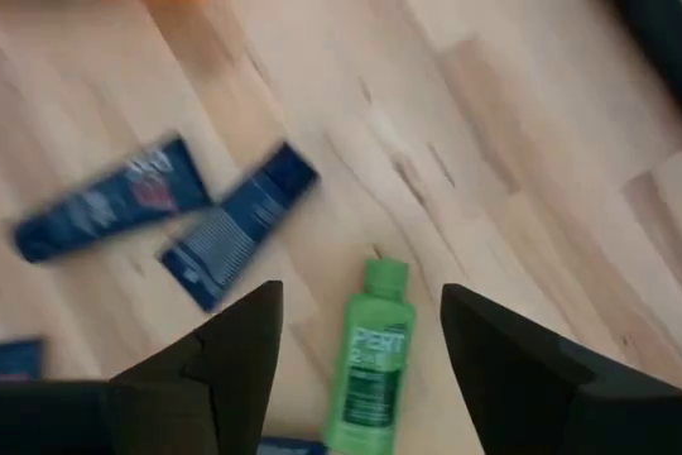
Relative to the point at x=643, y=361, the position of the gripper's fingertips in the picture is higher.
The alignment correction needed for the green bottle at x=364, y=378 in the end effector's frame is 1 centimetre right and 9 centimetres down.
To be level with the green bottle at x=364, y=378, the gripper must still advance 7 centimetres.
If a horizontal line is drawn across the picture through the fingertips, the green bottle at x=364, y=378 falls below it.
